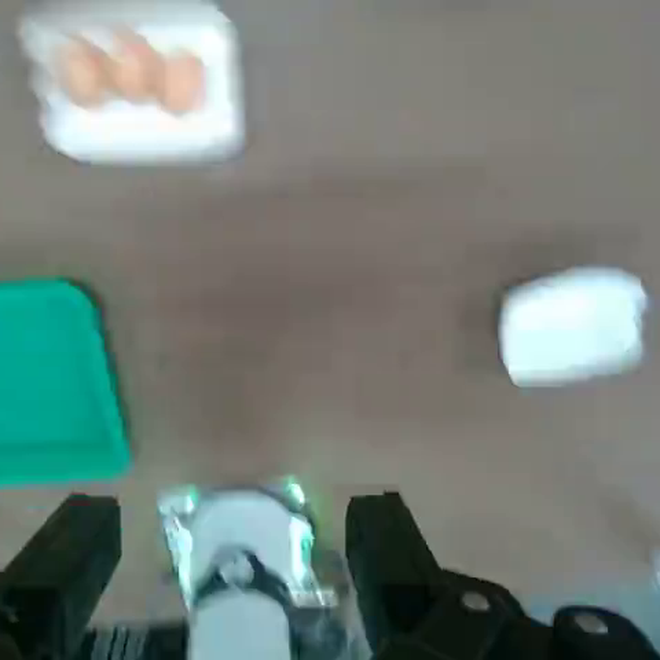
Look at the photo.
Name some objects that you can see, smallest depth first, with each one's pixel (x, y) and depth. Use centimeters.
- brown egg: [135, 68]; 45.3 cm
- brown egg: [81, 66]; 45.5 cm
- brown egg: [182, 91]; 45.9 cm
- white block: [582, 323]; 57.5 cm

